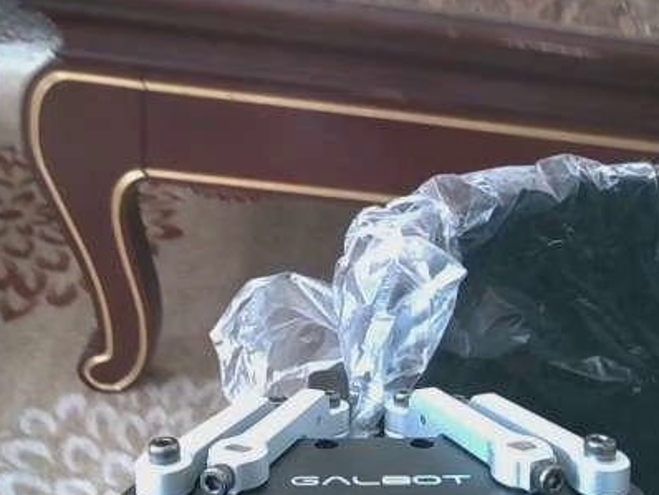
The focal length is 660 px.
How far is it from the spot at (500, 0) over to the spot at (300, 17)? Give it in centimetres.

About 19.6 centimeters, straight-line.

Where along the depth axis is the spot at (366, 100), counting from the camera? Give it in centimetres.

Roughly 58.4 centimeters from the viewpoint.

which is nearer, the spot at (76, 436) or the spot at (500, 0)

Closer: the spot at (500, 0)

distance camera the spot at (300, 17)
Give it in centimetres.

Around 52.0 centimeters.

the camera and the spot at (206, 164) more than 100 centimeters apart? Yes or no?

No

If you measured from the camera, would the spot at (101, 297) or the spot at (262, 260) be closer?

The spot at (101, 297) is nearer the lens.

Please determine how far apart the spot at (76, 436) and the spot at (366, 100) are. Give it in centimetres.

Around 50.6 centimeters.

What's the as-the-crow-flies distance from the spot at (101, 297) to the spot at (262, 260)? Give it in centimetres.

My estimate is 38.2 centimeters.

